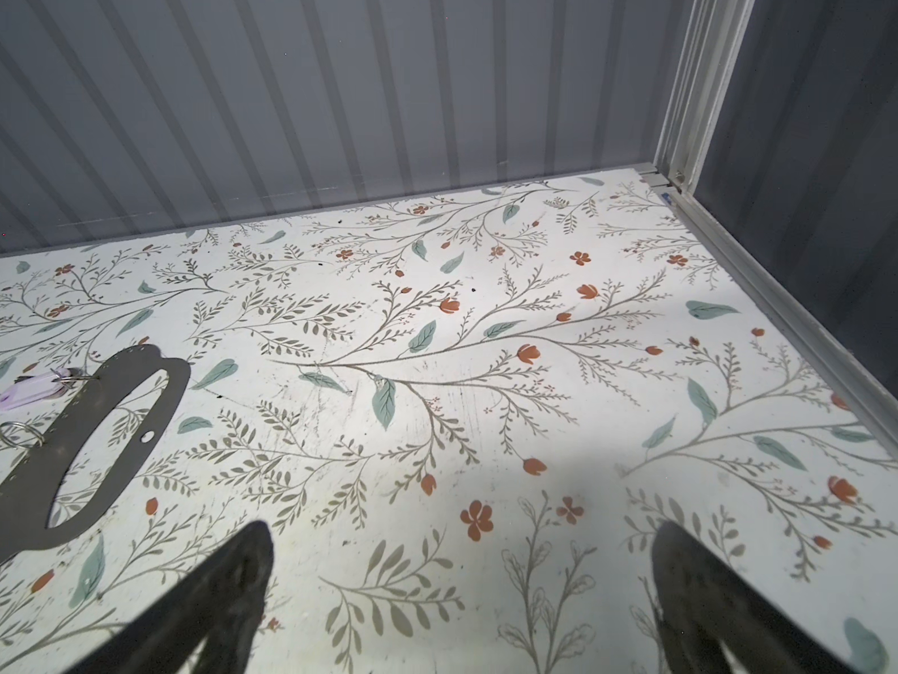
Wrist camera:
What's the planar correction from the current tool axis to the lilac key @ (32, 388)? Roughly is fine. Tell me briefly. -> Go 32 centimetres left and 7 centimetres down.
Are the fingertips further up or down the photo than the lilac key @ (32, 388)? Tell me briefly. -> In the photo, the fingertips appear further down.
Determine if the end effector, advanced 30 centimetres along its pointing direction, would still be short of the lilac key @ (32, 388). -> no
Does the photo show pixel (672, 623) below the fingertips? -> Yes.
